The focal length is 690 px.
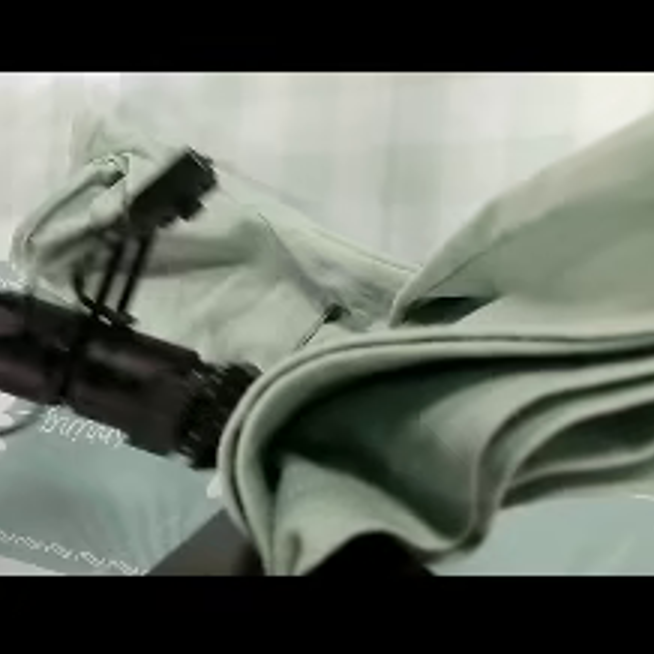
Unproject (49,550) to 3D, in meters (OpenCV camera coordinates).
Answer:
(-0.232, 0.187, 0.553)

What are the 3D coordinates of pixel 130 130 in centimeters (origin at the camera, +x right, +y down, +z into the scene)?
(-15.8, -15.8, 55.4)

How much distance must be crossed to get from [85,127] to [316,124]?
209 millimetres

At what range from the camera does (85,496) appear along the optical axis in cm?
54.6

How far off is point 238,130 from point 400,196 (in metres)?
0.138

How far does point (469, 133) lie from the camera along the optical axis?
45.4cm

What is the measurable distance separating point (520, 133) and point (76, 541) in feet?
1.477

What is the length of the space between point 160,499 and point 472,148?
33.8 centimetres

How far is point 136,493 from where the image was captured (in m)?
0.529

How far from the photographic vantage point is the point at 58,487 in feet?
1.829

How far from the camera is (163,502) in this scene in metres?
0.518

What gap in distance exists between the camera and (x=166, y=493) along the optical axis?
51.7 cm

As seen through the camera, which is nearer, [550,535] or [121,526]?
[550,535]

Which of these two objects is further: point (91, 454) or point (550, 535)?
point (91, 454)

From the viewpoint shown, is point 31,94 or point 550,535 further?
point 31,94

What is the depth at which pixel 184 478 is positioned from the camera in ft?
1.682

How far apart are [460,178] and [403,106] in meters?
0.065

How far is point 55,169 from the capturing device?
1.924 feet

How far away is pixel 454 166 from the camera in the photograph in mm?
455

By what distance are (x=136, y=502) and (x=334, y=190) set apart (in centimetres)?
28.3

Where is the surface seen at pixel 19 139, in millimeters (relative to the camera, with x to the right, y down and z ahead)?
(-274, -167, 606)
